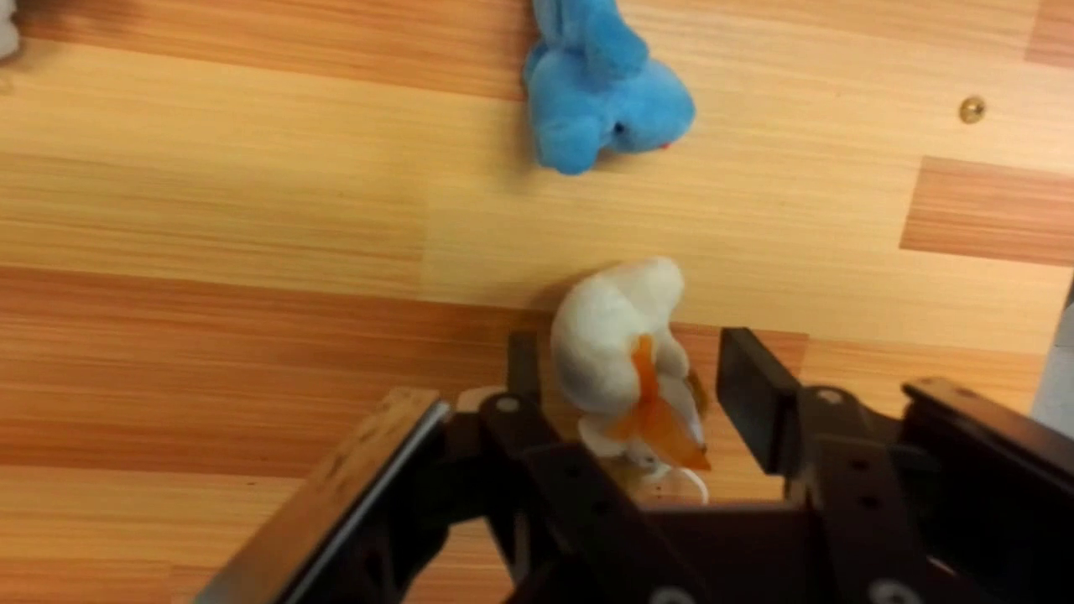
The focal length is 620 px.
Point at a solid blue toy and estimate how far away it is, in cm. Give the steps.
Pixel: (605, 91)
Opposite edges: (526, 91), (674, 73)
Apparent size = √((674 − 526)² + (91 − 73)²) = 149 px
Physical size ≈ 3.8 cm
Depth = focal length × physical size / apparent size = 620 × 3.8 / 149 = 15.8 cm
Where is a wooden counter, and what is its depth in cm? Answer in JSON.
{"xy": [252, 226], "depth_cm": 18.7}
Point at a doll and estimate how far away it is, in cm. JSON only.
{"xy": [599, 335], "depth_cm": 17.3}
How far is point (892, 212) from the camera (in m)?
0.207
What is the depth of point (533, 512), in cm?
9.7
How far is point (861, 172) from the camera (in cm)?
20.2
